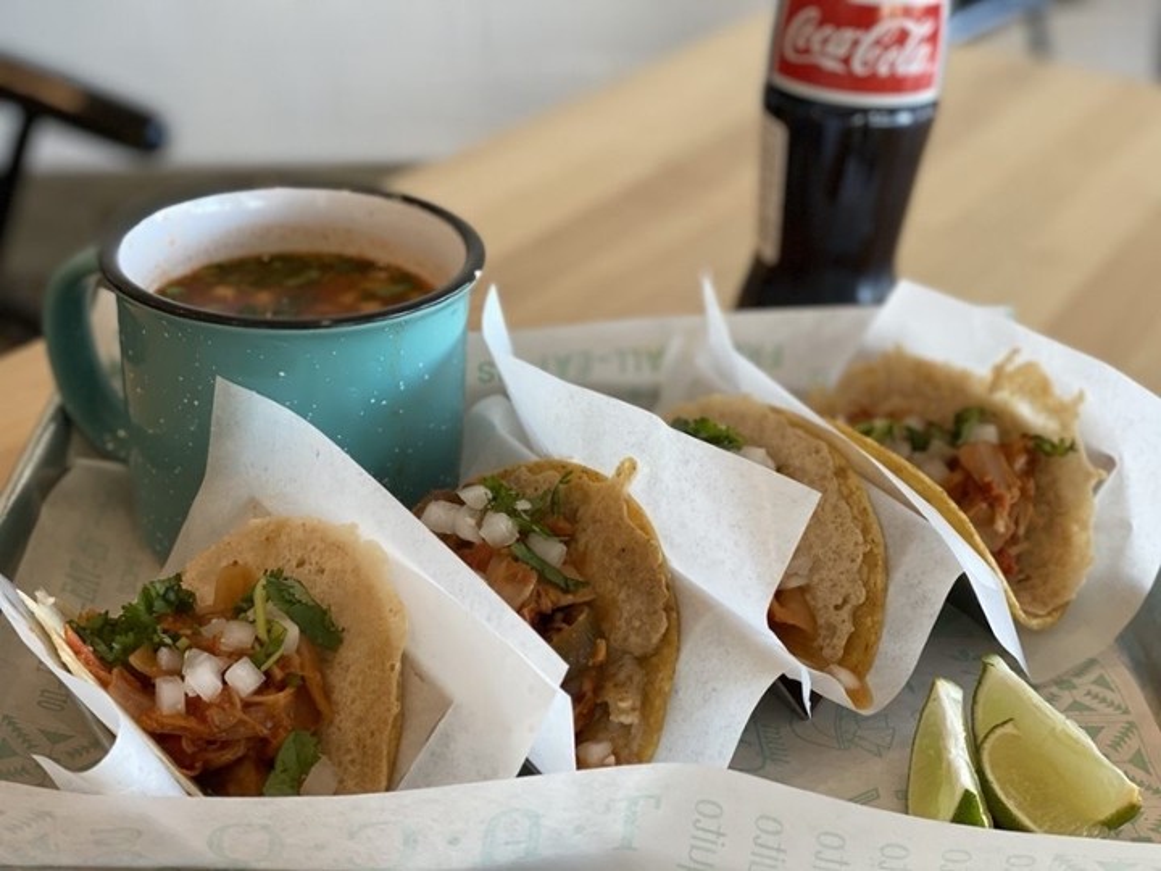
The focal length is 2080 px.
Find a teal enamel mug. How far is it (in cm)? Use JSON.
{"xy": [266, 349], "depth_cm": 49.2}
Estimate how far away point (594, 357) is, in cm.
62.1
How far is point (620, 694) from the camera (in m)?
0.48
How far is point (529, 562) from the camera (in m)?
0.49
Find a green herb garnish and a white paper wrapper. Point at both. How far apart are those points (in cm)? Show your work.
Green herb garnish: pixel (136, 621), depth ≈ 47.7 cm
White paper wrapper: pixel (679, 523), depth ≈ 49.8 cm
Gap across the image ≈ 12.7 cm
Depth gap = 49.8 - 47.7 = 2.1 cm
Total distance = √(gap across the image² + depth gap²) = √(12.7² + 2.1²) = 12.9 cm
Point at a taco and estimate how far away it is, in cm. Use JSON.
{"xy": [260, 660], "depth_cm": 46.8}
